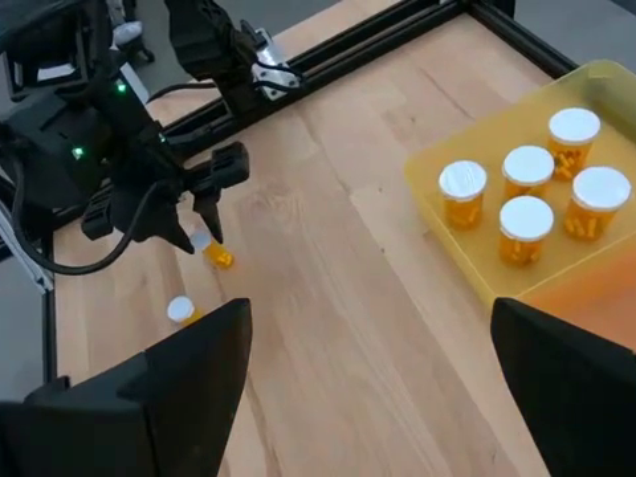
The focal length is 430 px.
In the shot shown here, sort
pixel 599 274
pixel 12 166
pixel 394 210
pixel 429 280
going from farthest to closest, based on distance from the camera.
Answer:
1. pixel 394 210
2. pixel 429 280
3. pixel 599 274
4. pixel 12 166

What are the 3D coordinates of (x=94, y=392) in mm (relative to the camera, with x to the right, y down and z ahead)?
(-32, 22, 61)

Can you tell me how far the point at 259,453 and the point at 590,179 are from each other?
0.40 meters

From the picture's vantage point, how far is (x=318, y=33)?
0.71 meters

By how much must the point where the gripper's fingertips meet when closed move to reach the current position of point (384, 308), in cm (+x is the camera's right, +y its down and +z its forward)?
(5.7, 5.3, 33.6)

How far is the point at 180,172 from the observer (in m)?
0.43

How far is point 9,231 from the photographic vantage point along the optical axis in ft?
1.93

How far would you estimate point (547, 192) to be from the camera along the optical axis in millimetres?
453

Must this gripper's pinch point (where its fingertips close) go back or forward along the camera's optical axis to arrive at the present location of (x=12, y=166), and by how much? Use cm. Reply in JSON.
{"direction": "forward", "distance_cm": 21.1}

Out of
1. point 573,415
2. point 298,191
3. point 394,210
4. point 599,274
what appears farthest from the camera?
point 298,191

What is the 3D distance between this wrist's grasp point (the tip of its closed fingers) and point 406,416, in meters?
0.32

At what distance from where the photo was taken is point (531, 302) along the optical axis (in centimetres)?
36.1

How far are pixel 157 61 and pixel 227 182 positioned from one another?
92.10 inches

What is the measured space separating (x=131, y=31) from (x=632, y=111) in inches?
104.96

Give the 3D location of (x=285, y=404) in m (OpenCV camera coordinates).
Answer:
(-0.032, 0.165, 0.424)

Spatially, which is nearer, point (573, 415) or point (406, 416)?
point (573, 415)

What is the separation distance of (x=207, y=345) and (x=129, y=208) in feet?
1.14

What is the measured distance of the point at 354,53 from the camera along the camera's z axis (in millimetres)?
646

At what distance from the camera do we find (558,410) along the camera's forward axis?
0.08 metres

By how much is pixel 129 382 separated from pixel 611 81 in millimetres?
550

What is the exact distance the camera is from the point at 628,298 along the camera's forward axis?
1.241ft

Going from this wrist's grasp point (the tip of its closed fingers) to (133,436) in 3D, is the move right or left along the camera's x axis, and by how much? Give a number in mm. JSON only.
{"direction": "left", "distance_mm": 37}

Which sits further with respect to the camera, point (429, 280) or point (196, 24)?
point (196, 24)

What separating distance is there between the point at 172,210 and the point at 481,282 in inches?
11.96

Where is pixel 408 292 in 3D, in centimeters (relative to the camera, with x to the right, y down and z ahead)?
(9.5, 5.6, 44.6)

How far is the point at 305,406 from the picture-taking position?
41.8 centimetres

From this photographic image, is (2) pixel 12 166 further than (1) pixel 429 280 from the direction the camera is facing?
No
